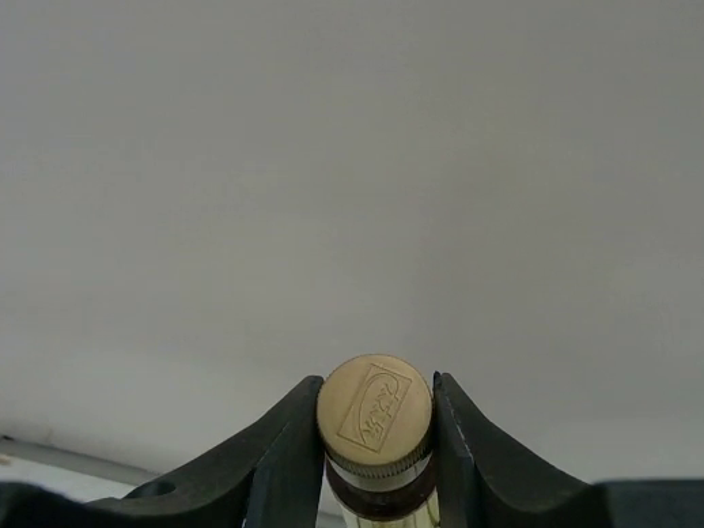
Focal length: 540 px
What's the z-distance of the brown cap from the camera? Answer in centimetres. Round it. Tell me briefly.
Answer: Its depth is about 12 centimetres.
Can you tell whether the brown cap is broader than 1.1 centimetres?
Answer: yes
